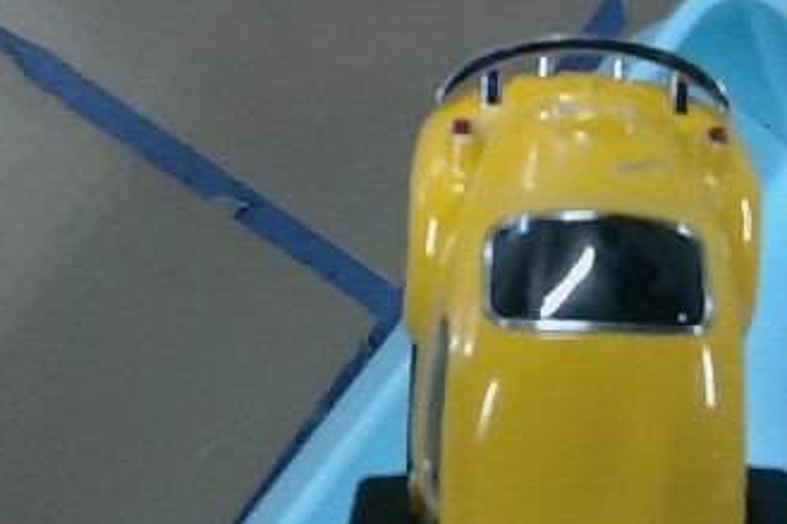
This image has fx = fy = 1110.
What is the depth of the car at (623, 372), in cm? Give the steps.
True size: about 4.4 cm
Edge pixels: (414, 370), (741, 374)
Apparent size = sqrt((741 - 414)^2 + (374 - 370)^2) = 327 px
Distance from the camera = focal length * true size / apparent size = 1110 * 4.4 / 327 = 14.9 cm
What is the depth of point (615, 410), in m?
0.138
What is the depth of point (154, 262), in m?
0.322
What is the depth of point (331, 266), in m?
0.325
